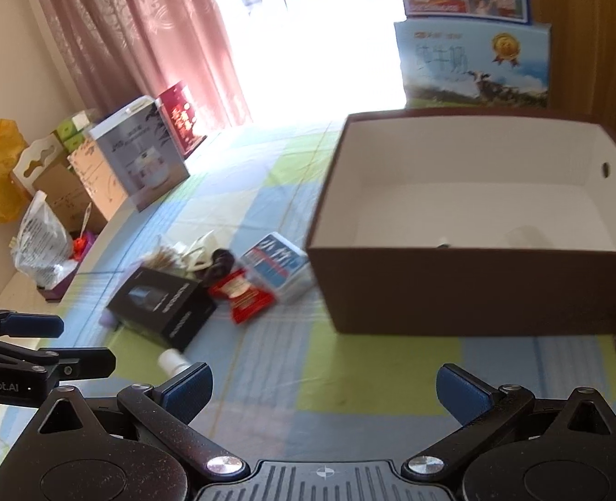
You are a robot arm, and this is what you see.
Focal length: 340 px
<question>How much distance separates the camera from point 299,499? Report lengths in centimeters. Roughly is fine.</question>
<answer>Estimated at 5 centimeters.</answer>
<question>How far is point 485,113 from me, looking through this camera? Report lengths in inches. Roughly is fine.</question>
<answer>Somewhere near 14 inches.</answer>
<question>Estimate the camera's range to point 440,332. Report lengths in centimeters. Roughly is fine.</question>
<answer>Around 29 centimeters.</answer>
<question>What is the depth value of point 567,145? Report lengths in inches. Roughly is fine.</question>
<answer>Roughly 14 inches from the viewpoint.</answer>
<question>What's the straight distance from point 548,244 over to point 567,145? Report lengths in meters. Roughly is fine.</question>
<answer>approx 0.17 meters</answer>
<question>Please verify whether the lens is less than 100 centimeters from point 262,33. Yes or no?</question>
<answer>no</answer>
